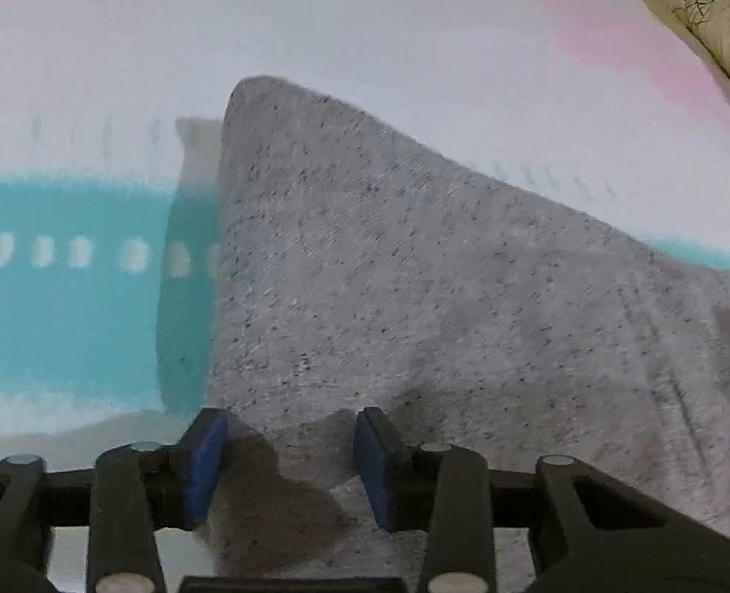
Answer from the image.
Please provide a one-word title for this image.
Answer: Fabric
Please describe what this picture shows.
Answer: A black gripper with two blue-tipped fingers is positioned over a speckled grey piece of fabric lying on a white, turquoise and pink patterned cloth.
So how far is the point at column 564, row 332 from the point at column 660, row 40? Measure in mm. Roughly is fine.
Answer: 579
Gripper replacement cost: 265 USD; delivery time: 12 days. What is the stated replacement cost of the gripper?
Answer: 265 USD
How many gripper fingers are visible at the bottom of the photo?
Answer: There are two gripper fingers visible.
